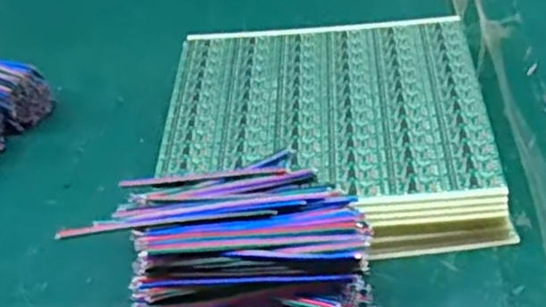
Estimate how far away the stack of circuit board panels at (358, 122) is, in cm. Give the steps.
Opposite edges: (154, 171), (497, 146)
Actual span ≈ 21.7 cm
Span in pixels = √((497 − 154)² + (171 − 146)²) = 344 px
Focal length ≈ 660 px
Depth = focal length × actual span / span in pixels = 660 × 21.7 / 344 = 41.6 cm
